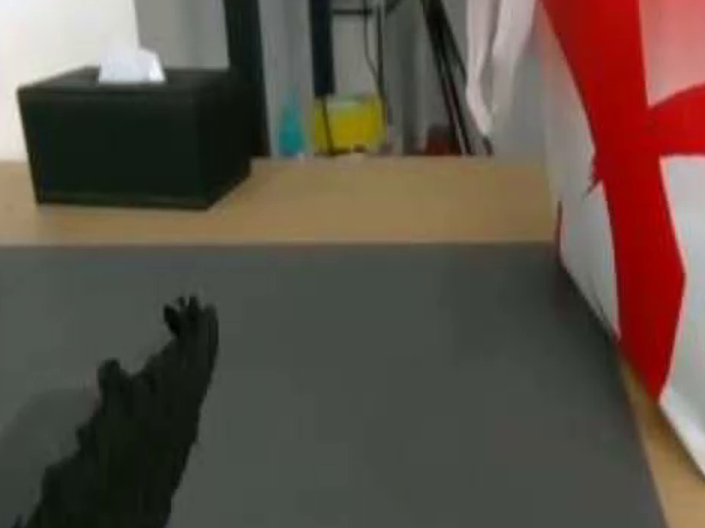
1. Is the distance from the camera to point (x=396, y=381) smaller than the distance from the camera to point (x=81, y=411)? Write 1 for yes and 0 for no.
0
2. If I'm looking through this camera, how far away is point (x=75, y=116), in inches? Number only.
31.9
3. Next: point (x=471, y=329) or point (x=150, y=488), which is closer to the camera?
point (x=150, y=488)
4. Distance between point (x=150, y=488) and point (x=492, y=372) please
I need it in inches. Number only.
16.0
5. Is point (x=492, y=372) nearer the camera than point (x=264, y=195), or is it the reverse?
point (x=492, y=372)
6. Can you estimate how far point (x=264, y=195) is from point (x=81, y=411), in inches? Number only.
28.9
